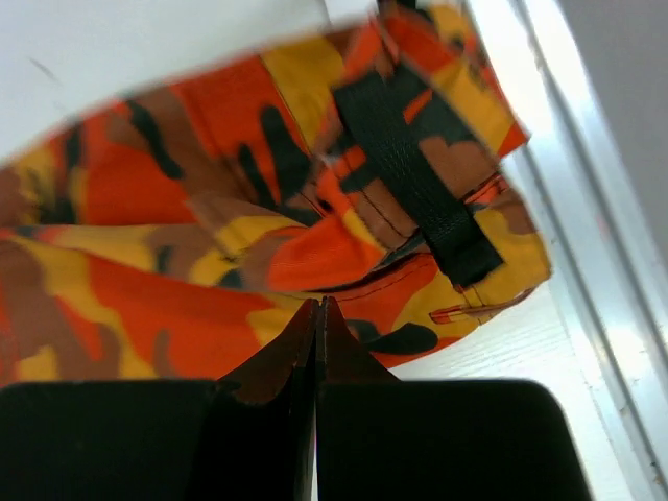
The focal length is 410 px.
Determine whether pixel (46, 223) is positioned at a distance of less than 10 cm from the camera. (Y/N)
N
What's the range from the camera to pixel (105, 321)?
27.4 cm
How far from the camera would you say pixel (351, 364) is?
8.6 cm
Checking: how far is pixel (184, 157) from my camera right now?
27.3 cm
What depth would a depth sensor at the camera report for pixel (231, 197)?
26.4 cm
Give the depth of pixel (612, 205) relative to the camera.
25.9 cm
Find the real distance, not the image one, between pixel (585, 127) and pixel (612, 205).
5.2 cm
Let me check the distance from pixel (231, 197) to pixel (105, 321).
11.9 cm
